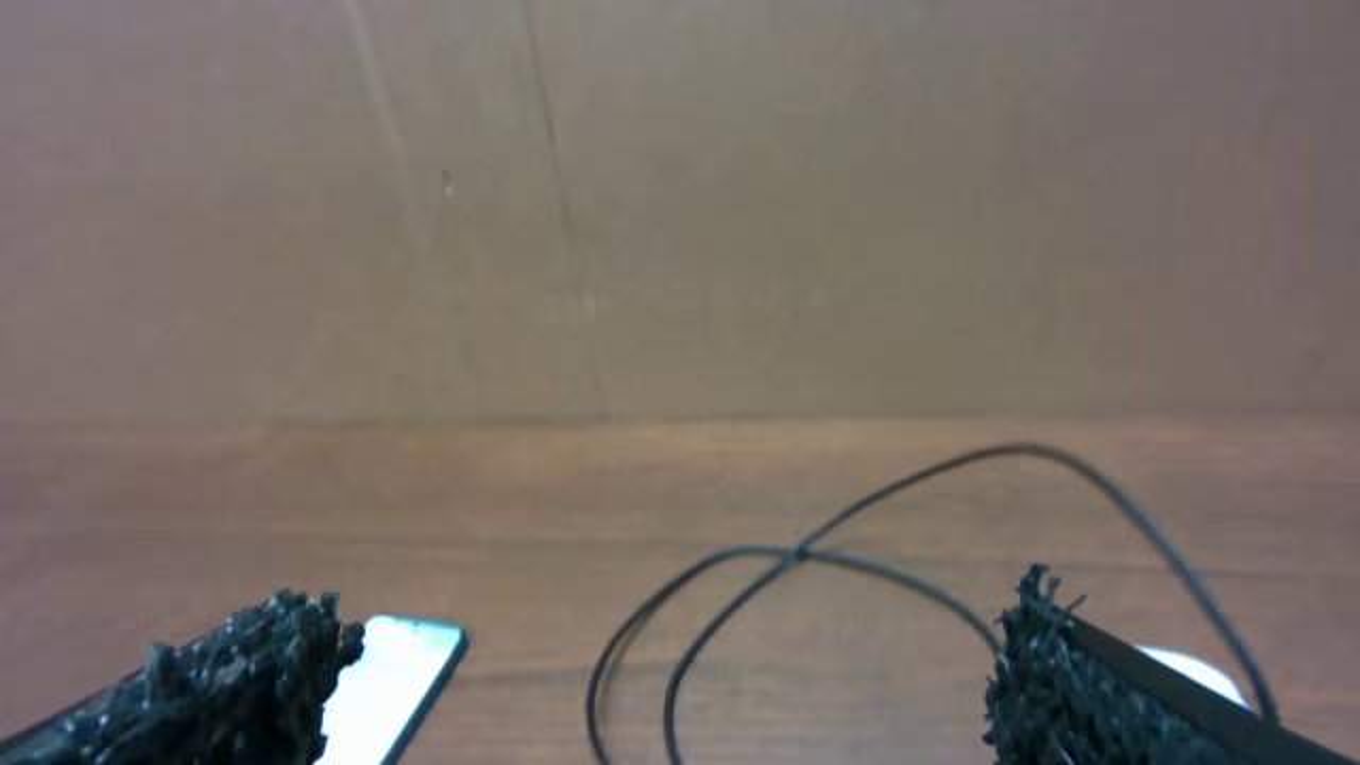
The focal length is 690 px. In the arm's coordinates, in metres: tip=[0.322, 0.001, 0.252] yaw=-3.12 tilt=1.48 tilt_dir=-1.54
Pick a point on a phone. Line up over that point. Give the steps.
Phone: at (389, 683)
Where the gripper would land: below the picture
Offset right in the picture: about -0.200 m
Offset up in the picture: about 0.196 m
Picture right, in the arm's axes = (cos(yaw), sin(yaw)) = (cos(-3.12), sin(-3.12)) = (-1.000, -0.022)
Picture up, in the arm's axes = (-sin(yaw), cos(yaw)) = (0.022, -1.000)
Move = offset right * picture right + offset up * picture up = -0.200 * (-1.000, -0.022) + 0.196 * (0.022, -1.000) = (0.204, -0.192) m
Target = tip + move = (0.322, 0.001) + (0.204, -0.192) = (0.526, -0.191) m
Distance to move = sqrt(0.204^2 + (-0.192)^2) = 0.280 m
Lined up to begin with (within 0.02 m)? 0.280 >= 0.02, so no
